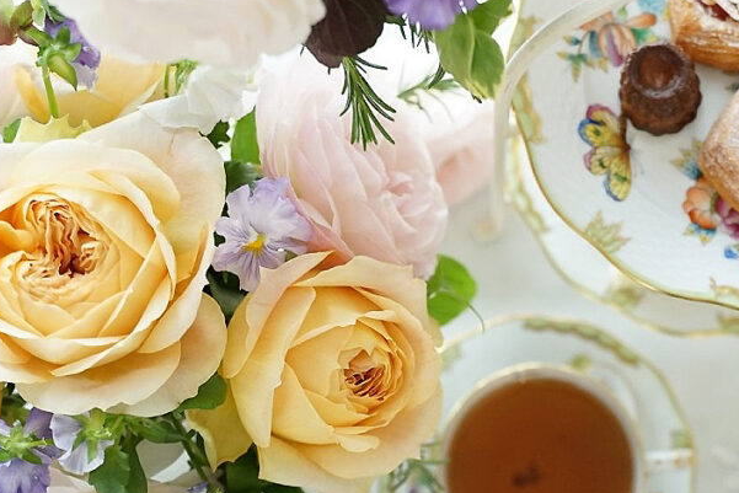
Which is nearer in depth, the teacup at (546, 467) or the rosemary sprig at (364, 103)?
the rosemary sprig

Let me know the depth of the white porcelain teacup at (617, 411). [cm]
61 centimeters

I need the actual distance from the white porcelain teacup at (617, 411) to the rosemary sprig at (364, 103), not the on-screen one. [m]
0.24 meters

